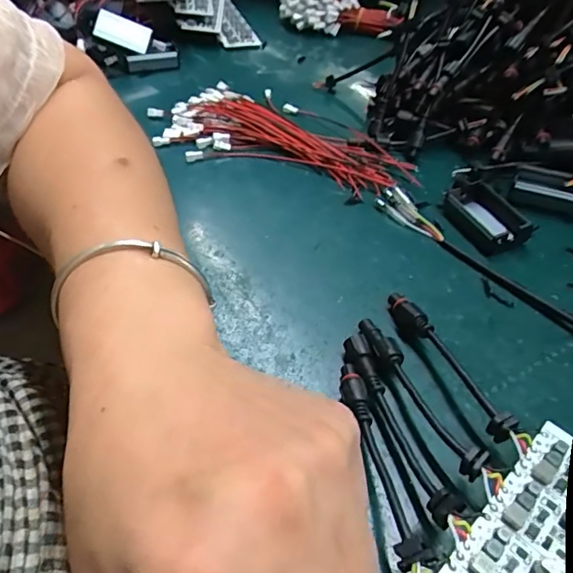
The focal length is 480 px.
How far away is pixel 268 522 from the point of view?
108mm

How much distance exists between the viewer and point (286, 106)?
1.389 feet

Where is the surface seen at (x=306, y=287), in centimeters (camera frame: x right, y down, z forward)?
(1.2, 0.1, 28.7)

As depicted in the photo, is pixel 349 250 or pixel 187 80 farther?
pixel 187 80

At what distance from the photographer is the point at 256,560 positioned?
4.12 inches

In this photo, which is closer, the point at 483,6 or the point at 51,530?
the point at 51,530

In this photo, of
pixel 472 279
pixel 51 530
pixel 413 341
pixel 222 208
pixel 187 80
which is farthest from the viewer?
pixel 187 80

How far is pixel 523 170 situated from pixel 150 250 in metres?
0.277

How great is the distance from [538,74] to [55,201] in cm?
31.7

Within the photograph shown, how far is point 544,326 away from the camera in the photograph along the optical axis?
26.1cm

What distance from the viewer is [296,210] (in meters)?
0.335

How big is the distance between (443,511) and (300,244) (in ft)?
0.583

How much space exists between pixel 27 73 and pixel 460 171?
11.09 inches

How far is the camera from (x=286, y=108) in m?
0.423

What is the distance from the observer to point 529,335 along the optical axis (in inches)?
10.13

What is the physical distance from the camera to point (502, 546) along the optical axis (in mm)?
169

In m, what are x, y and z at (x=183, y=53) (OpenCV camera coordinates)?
(-0.106, -0.241, 0.501)

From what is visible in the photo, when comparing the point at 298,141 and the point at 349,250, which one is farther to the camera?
the point at 298,141

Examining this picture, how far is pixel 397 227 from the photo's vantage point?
0.322 meters

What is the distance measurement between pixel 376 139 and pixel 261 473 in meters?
0.316

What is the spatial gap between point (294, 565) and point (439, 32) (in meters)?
0.407

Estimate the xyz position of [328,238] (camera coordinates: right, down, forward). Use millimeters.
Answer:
(27, -31, 312)

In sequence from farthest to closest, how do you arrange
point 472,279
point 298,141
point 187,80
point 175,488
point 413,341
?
point 187,80
point 298,141
point 472,279
point 413,341
point 175,488
